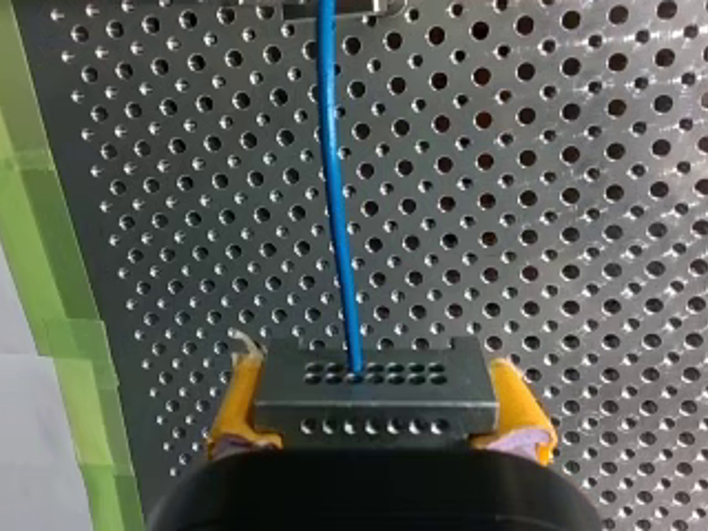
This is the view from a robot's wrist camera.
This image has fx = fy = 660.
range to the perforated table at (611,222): 0.327 m
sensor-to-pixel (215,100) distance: 0.345 m
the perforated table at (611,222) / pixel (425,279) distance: 0.098 m
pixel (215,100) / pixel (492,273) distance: 0.169 m
